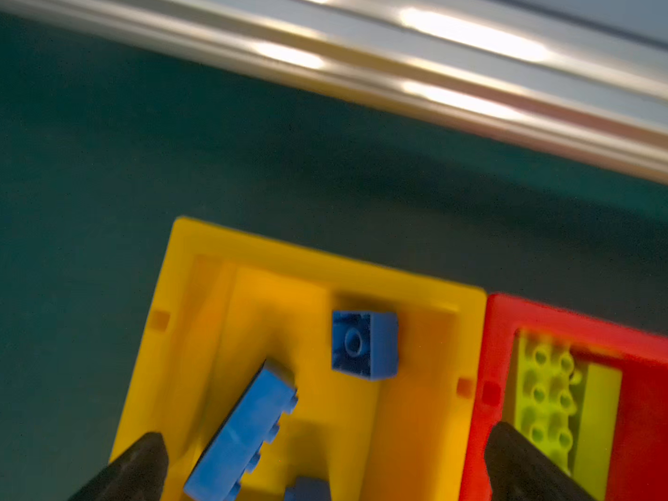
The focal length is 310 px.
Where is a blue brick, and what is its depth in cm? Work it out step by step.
Pixel: (230, 457)
Opposite edges: (222, 424), (260, 448)
Apparent size = sqrt((260 - 222)^2 + (448 - 424)^2) = 45 px
Real size ≈ 2.1 cm
Depth = focal length * real size / apparent size = 310 * 2.1 / 45 = 14.5 cm
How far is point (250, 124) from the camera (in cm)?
19.6
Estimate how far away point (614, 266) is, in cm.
20.6
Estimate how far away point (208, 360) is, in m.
0.170
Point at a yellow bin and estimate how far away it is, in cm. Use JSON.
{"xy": [249, 295], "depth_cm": 18.6}
